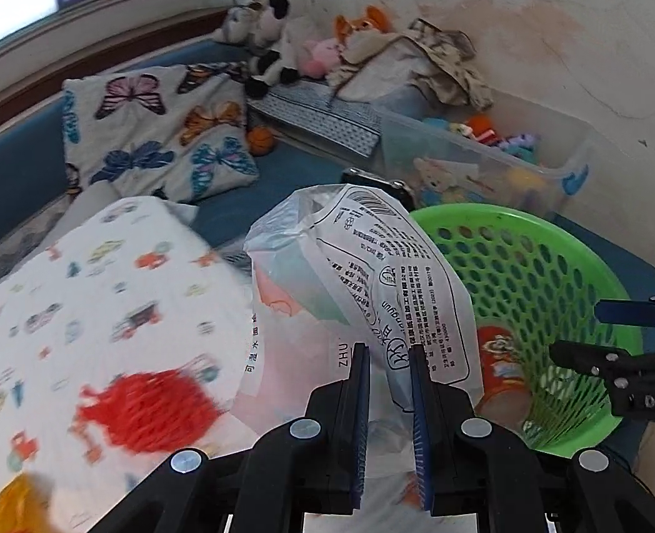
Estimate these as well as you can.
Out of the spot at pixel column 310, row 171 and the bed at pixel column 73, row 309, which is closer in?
bed at pixel column 73, row 309
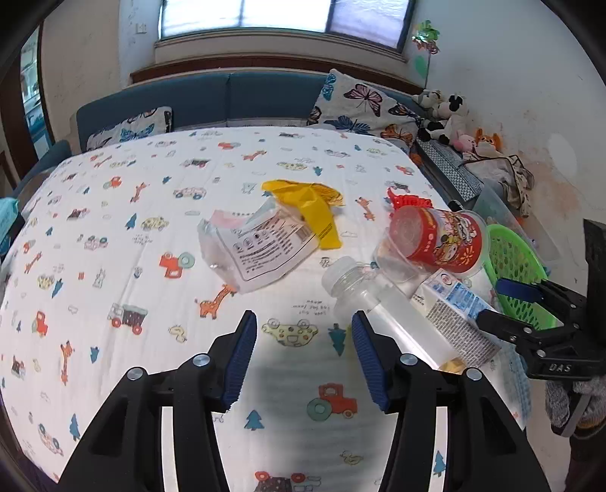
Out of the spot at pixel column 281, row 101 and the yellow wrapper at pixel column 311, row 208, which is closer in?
yellow wrapper at pixel column 311, row 208
